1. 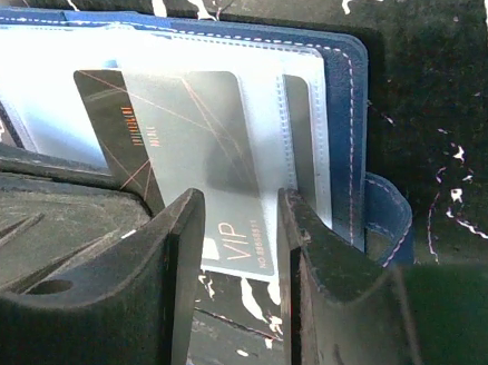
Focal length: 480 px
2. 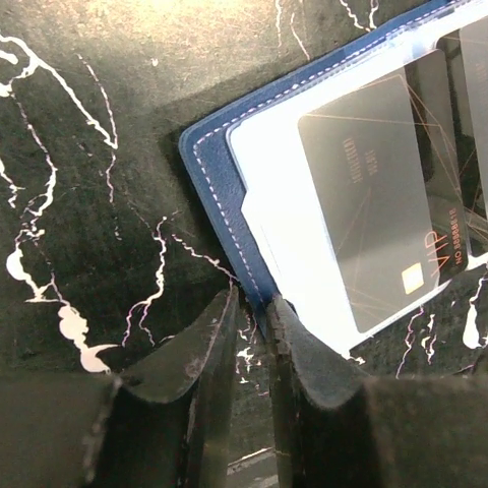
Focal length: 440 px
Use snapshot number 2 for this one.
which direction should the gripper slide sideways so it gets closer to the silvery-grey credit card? right
